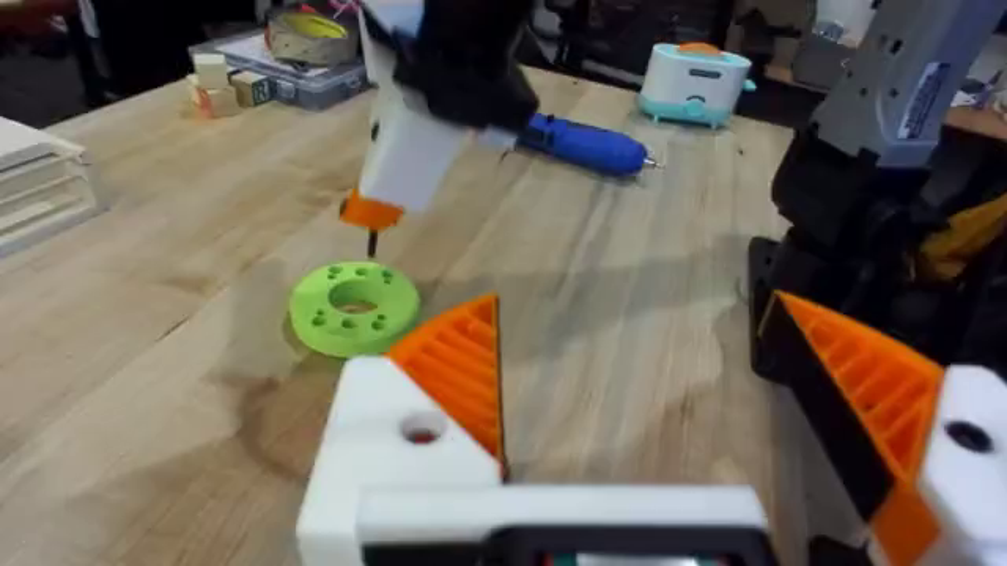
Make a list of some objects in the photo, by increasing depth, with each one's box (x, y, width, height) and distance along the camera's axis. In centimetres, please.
- green plastic disc: [290, 261, 130, 96]; 41.5 cm
- wooden block: [192, 53, 38, 37]; 61.5 cm
- blue screwdriver: [518, 113, 140, 65]; 62.8 cm
- wooden block: [205, 86, 36, 32]; 63.7 cm
- wooden block: [231, 71, 43, 36]; 66.3 cm
- clear plastic box: [189, 30, 181, 80]; 67.2 cm
- tape roll: [266, 9, 93, 59]; 68.0 cm
- toy toaster: [637, 42, 118, 85]; 76.7 cm

